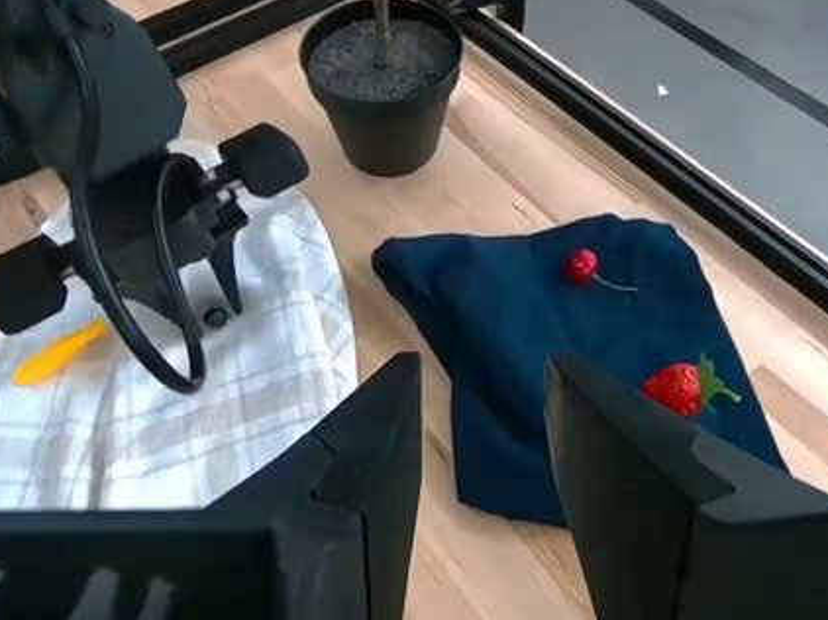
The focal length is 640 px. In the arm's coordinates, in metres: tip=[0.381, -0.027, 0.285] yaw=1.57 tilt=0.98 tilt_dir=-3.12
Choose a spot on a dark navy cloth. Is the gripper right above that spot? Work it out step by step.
Dark navy cloth: at (499, 309)
Going straight down, the gripper lands at: (471, 611)
Offset right in the picture: about 0.024 m
Offset up in the picture: about 0.172 m
Picture right, in the arm's axes = (cos(yaw), sin(yaw)) = (cos(1.57), sin(1.57)) = (0.001, 1.000)
Picture up, in the arm's axes = (-sin(yaw), cos(yaw)) = (-1.000, 0.001)
Move = offset right * picture right + offset up * picture up = 0.024 * (0.001, 1.000) + 0.172 * (-1.000, 0.001) = (-0.172, 0.024) m
Target = tip + move = (0.381, -0.027) + (-0.172, 0.024) = (0.209, -0.003) m
Distance to move = sqrt((-0.172)^2 + 0.024^2) = 0.174 m
Lined up (within 0.02 m)? 0.174 >= 0.02, so no
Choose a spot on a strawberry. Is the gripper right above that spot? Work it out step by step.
Strawberry: at (685, 383)
Going straight down, the gripper lands at: (471, 611)
Offset right in the picture: about 0.135 m
Offset up in the picture: about 0.120 m
Picture right, in the arm's axes = (cos(yaw), sin(yaw)) = (cos(1.57), sin(1.57)) = (0.001, 1.000)
Picture up, in the arm's axes = (-sin(yaw), cos(yaw)) = (-1.000, 0.001)
Move = offset right * picture right + offset up * picture up = 0.135 * (0.001, 1.000) + 0.120 * (-1.000, 0.001) = (-0.120, 0.135) m
Target = tip + move = (0.381, -0.027) + (-0.120, 0.135) = (0.261, 0.108) m
Distance to move = sqrt((-0.120)^2 + 0.135^2) = 0.181 m
Lined up (within 0.02 m)? 0.181 >= 0.02, so no
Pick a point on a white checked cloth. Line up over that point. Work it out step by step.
White checked cloth: at (89, 442)
Going straight down, the gripper lands at: (471, 611)
Offset right in the picture: about -0.232 m
Offset up in the picture: about 0.089 m
Picture right, in the arm's axes = (cos(yaw), sin(yaw)) = (cos(1.57), sin(1.57)) = (0.001, 1.000)
Picture up, in the arm's axes = (-sin(yaw), cos(yaw)) = (-1.000, 0.001)
Move = offset right * picture right + offset up * picture up = -0.232 * (0.001, 1.000) + 0.089 * (-1.000, 0.001) = (-0.089, -0.232) m
Target = tip + move = (0.381, -0.027) + (-0.089, -0.232) = (0.292, -0.259) m
Distance to move = sqrt((-0.089)^2 + (-0.232)^2) = 0.248 m
Lined up to begin with (within 0.02 m)? 0.248 >= 0.02, so no
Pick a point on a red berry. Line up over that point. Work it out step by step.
Red berry: at (581, 265)
Going straight down, the gripper lands at: (471, 611)
Offset right in the picture: about 0.086 m
Offset up in the picture: about 0.217 m
Picture right, in the arm's axes = (cos(yaw), sin(yaw)) = (cos(1.57), sin(1.57)) = (0.001, 1.000)
Picture up, in the arm's axes = (-sin(yaw), cos(yaw)) = (-1.000, 0.001)
Move = offset right * picture right + offset up * picture up = 0.086 * (0.001, 1.000) + 0.217 * (-1.000, 0.001) = (-0.217, 0.086) m
Target = tip + move = (0.381, -0.027) + (-0.217, 0.086) = (0.164, 0.059) m
Distance to move = sqrt((-0.217)^2 + 0.086^2) = 0.233 m
Lined up to begin with (within 0.02 m)? 0.233 >= 0.02, so no
